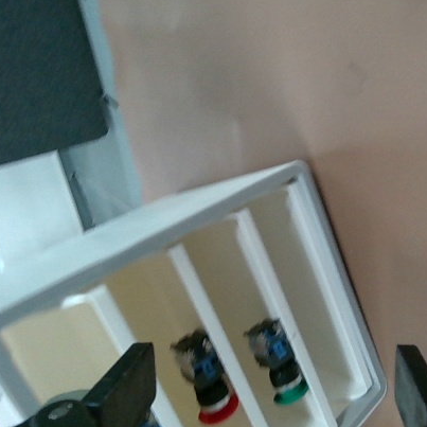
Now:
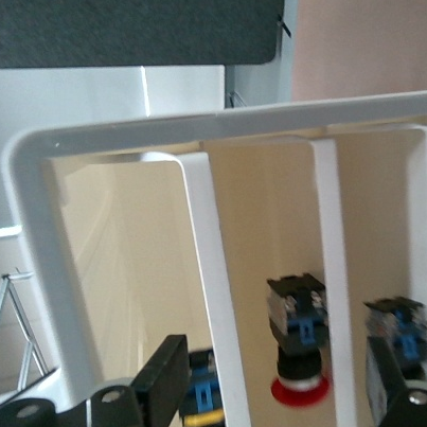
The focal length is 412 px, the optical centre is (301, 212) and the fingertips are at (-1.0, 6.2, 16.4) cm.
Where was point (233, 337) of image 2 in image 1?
[161, 394]
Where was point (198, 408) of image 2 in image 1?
out of view
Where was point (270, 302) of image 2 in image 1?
[177, 359]
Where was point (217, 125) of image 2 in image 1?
[105, 267]
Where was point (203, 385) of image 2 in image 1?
out of view
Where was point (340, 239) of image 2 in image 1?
[207, 302]
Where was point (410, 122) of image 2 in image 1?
[226, 214]
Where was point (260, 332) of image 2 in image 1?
[178, 384]
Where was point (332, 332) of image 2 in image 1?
[223, 361]
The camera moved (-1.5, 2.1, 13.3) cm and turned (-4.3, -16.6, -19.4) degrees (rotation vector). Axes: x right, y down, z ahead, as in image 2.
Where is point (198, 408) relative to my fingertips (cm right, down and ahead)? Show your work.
Match in image 1: out of view, so can't triangulate
Depth by eye ≈ 22.4 cm
Right of the camera = (x - centre x) * depth / focal length = (198 - 301) * 22.4 / 412 = -5.6 cm
Down from the camera = (y - centre y) * depth / focal length = (408 - 212) * 22.4 / 412 = 10.7 cm
Offset = (right, down, depth) - fingertips = (-5.6, 10.7, 22.4) - (-1.0, 6.2, 16.4) = (-4.6, 4.5, 6.0) cm
Would closing now pinch that exact spot? no
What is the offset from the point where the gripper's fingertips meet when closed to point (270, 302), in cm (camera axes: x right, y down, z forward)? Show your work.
Match in image 1: (177, 359)
Lens distortion: small, but there's too little parallax to triangulate reliably
Depth by eye ≈ 25.6 cm
Right of the camera = (x - centre x) * depth / focal length = (270 - 301) * 25.6 / 412 = -1.9 cm
Down from the camera = (y - centre y) * depth / focal length = (302 - 212) * 25.6 / 412 = 5.6 cm
Offset = (right, down, depth) - fingertips = (-1.9, 5.6, 25.6) - (-1.0, 6.2, 16.4) = (-0.9, -0.6, 9.2) cm
Would closing now pinch that exact spot? no
